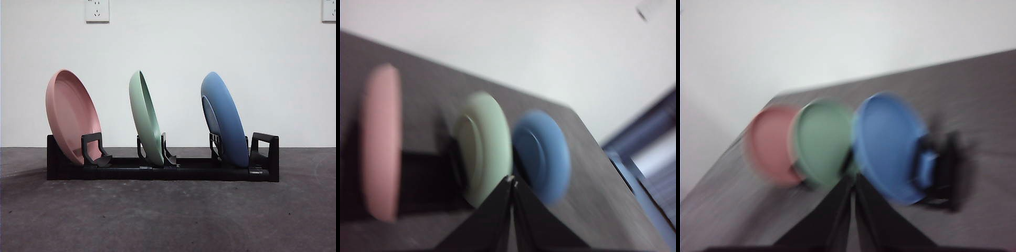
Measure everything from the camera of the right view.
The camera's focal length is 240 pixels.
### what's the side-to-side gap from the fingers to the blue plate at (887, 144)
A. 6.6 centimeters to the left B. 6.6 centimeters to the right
B

